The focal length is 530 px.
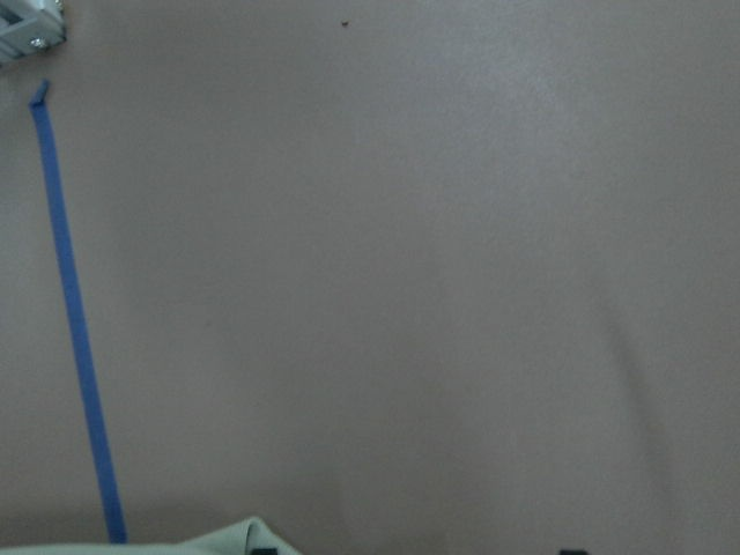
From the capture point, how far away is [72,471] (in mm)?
281

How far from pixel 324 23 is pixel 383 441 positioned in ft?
0.722

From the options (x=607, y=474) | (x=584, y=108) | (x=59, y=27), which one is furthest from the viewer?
(x=59, y=27)

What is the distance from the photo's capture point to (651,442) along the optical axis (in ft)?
0.746

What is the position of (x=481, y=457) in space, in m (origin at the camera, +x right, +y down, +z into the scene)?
(0.050, 0.083, 0.245)

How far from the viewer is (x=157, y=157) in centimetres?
29.6

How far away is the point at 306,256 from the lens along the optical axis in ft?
0.897

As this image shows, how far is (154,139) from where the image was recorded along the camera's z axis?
0.979 ft

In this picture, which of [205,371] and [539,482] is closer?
[539,482]

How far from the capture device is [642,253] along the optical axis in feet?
0.799

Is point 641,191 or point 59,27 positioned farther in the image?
point 59,27

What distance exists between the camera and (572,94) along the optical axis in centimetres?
26.0

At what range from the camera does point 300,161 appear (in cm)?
28.1

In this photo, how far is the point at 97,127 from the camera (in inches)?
12.05

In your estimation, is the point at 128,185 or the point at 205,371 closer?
the point at 205,371

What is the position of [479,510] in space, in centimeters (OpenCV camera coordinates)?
(4.9, 10.6, 24.1)

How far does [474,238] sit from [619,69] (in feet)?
0.353

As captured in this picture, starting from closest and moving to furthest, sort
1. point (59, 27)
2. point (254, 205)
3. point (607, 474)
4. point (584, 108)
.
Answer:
point (607, 474), point (584, 108), point (254, 205), point (59, 27)

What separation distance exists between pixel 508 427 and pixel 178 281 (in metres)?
0.182

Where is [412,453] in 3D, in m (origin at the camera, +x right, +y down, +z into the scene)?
(0.019, 0.084, 0.251)

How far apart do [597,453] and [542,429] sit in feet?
0.079

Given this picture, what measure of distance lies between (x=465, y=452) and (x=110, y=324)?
19.7 cm

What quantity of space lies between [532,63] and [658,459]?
193mm
